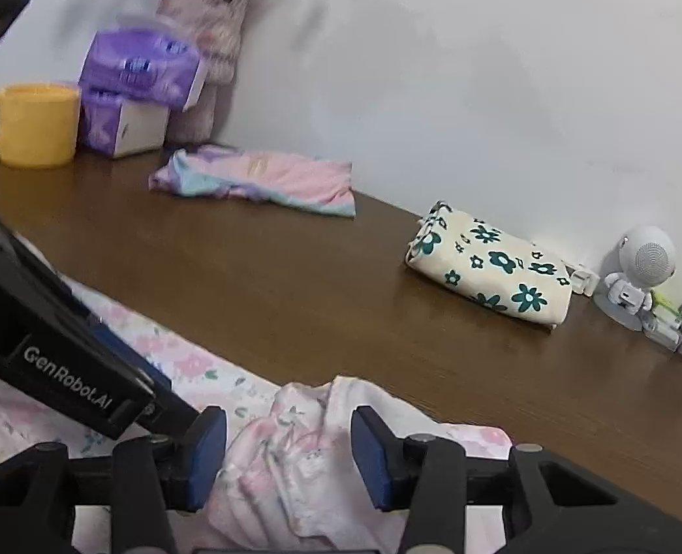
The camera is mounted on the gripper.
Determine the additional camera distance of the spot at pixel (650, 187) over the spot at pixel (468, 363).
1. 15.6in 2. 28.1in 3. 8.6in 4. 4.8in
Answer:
3.
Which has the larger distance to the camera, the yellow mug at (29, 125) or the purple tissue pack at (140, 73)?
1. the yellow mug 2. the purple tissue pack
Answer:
2.
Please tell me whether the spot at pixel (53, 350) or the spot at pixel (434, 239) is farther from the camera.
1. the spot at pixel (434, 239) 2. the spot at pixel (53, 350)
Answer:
1.
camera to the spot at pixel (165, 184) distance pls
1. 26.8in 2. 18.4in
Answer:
2.
